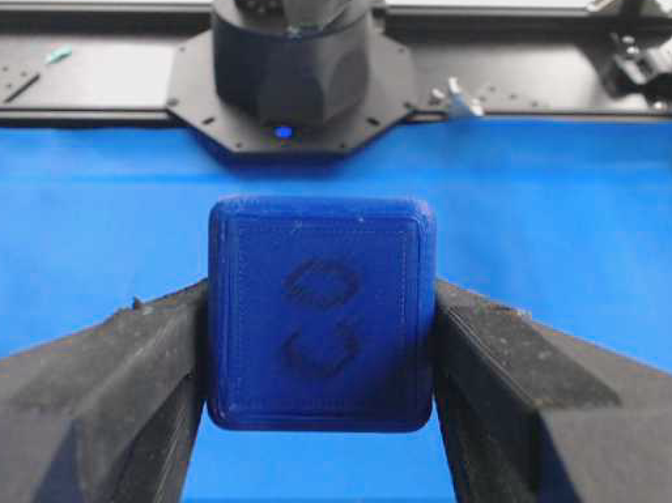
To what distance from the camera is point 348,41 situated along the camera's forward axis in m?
0.62

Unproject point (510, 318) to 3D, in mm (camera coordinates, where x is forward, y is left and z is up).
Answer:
(133, -28, -11)

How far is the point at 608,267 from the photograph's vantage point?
1.935 ft

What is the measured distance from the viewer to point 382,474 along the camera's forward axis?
1.527 feet

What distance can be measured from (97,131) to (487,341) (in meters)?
0.59

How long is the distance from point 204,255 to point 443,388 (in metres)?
0.45

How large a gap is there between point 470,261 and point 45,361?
49.6cm

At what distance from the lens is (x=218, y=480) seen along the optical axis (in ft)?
1.50

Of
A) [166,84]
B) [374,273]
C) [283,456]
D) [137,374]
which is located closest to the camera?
[137,374]

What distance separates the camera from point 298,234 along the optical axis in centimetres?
13.8

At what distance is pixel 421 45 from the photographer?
788mm

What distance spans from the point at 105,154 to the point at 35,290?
0.460 ft

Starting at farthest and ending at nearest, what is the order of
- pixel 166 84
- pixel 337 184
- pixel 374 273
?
pixel 166 84 > pixel 337 184 > pixel 374 273

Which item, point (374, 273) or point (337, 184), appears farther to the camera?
point (337, 184)

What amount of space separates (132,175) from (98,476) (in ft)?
1.83

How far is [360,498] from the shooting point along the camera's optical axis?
45.4 cm

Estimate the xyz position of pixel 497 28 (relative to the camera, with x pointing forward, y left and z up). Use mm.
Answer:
(809, -155, 215)

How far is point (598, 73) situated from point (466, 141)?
7.39 inches

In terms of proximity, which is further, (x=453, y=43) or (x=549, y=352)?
(x=453, y=43)

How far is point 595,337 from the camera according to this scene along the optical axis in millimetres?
544

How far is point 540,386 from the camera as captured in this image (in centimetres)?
10.2

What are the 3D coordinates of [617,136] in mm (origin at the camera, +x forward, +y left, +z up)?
(664, -222, 91)

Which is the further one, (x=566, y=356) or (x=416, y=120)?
(x=416, y=120)
